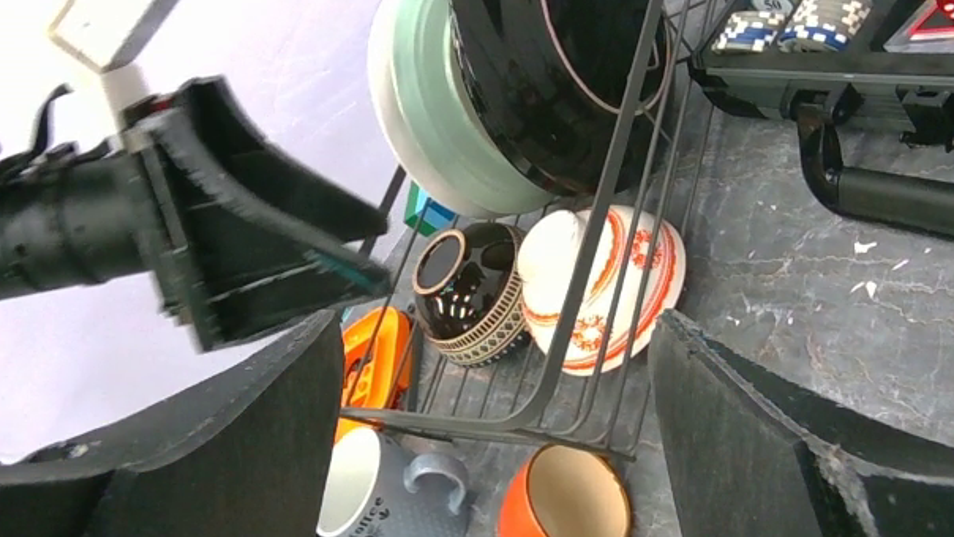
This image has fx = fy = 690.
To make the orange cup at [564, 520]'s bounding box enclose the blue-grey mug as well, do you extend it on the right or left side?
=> left
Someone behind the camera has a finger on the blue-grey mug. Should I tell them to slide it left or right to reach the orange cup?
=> right
